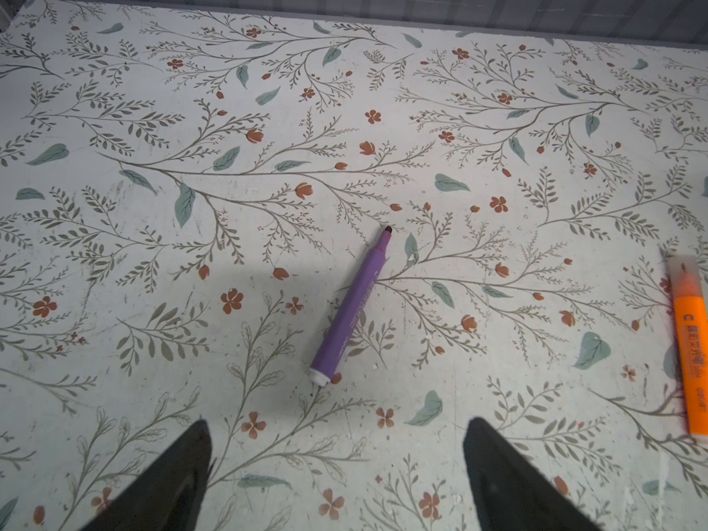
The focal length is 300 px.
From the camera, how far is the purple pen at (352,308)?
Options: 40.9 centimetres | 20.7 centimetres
20.7 centimetres
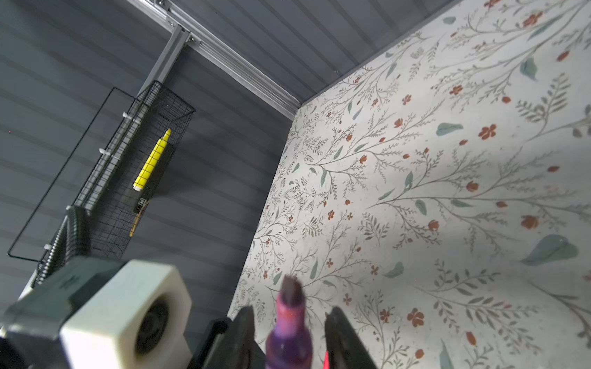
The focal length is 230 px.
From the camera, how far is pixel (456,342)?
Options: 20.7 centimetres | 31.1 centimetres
20.7 centimetres
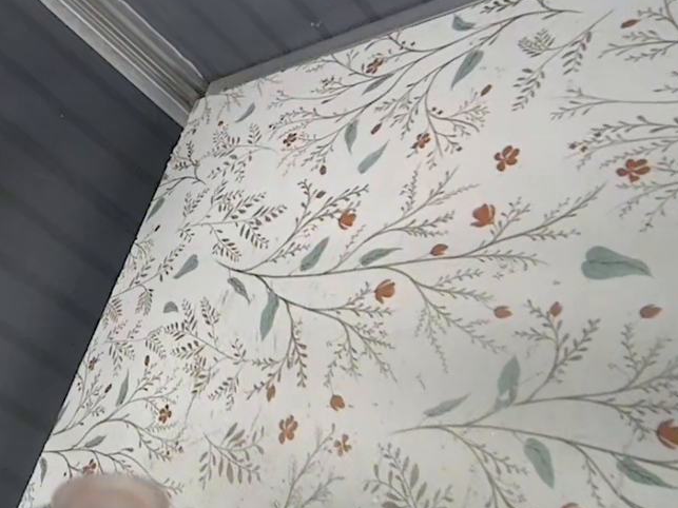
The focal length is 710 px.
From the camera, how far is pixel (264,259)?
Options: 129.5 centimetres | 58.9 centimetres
58.9 centimetres
